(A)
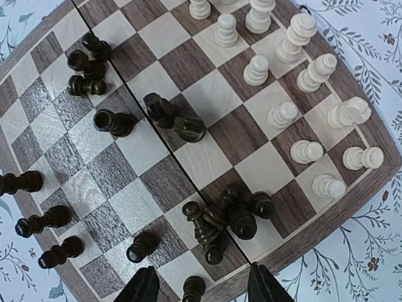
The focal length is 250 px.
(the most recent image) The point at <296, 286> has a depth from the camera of 182 millimetres.
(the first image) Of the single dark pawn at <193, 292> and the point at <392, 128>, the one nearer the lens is the single dark pawn at <193, 292>.
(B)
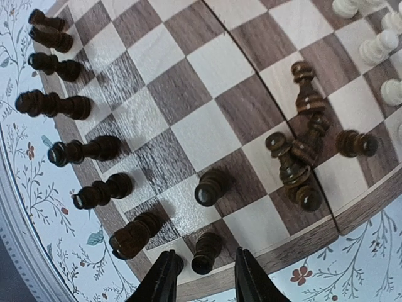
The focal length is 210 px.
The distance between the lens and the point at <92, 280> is 181 millimetres.
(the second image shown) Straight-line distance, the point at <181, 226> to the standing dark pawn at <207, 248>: 24 millimetres.
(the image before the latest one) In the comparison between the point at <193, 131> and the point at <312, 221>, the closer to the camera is the point at <193, 131>.
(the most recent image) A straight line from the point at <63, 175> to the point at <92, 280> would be 117 millimetres long.
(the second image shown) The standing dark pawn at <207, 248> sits 109 millimetres from the camera.
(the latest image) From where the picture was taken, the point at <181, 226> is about 126 millimetres away.
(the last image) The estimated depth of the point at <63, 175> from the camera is 175 millimetres.
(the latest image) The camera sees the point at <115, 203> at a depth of 136 millimetres.
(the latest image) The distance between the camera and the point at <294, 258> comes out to 113 millimetres.
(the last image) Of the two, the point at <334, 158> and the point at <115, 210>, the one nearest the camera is the point at <334, 158>.
